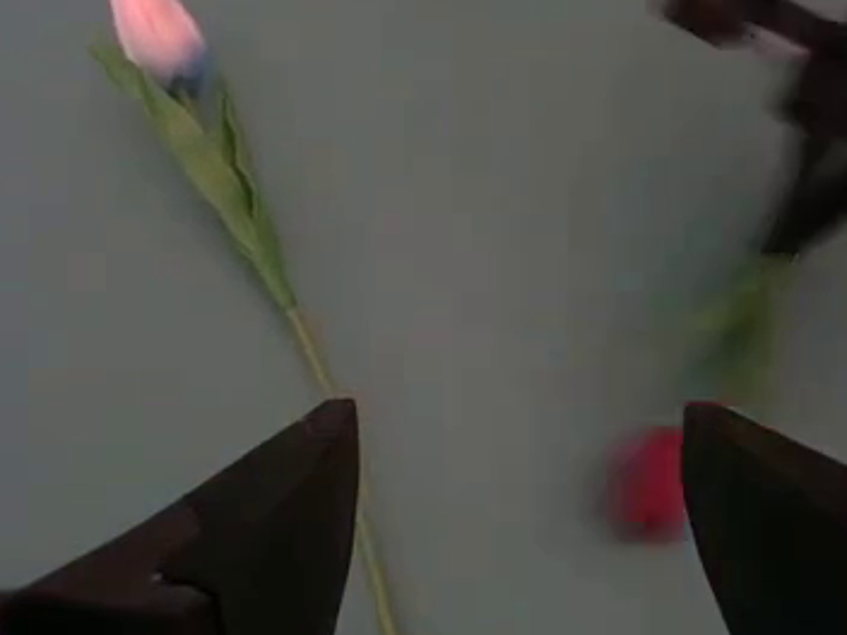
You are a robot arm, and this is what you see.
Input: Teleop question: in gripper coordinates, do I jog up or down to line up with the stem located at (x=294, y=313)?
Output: Move the gripper down.
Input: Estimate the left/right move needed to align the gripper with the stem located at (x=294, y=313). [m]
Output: I'd say 0.076 m to the left.
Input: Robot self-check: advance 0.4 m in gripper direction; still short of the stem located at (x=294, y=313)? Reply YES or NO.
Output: NO.
